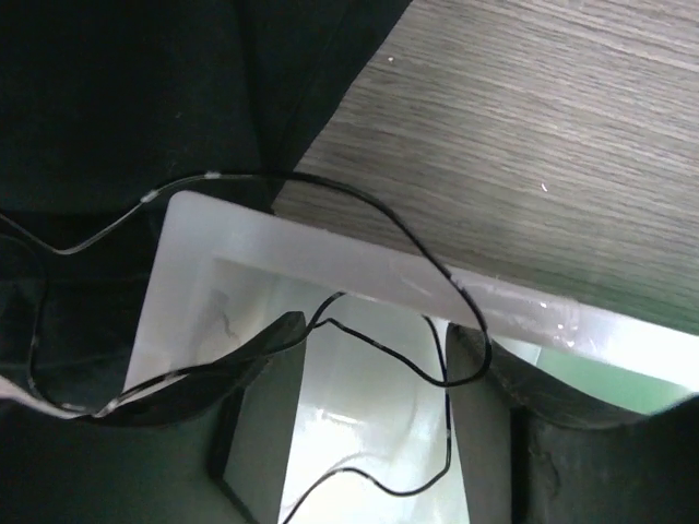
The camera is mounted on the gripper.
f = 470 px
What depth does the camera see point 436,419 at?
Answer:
Roughly 6.7 in
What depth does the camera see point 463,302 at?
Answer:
Roughly 3.7 in
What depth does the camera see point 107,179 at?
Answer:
Roughly 5.2 in
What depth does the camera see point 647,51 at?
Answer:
Roughly 6.2 in
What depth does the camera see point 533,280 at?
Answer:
Roughly 6.5 in
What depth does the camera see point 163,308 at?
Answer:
Roughly 3.7 in
